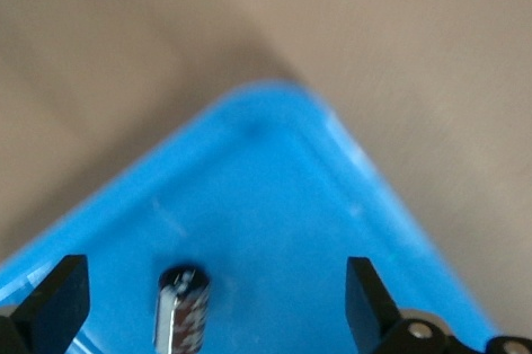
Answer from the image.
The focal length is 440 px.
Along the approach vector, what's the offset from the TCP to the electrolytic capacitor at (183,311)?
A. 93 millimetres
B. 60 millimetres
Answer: A.
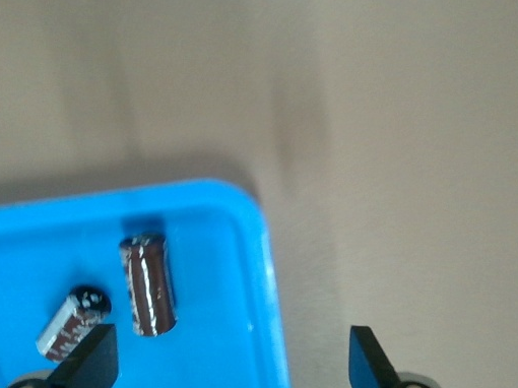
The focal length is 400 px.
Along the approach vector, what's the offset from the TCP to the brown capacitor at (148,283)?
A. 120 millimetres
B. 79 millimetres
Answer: B.
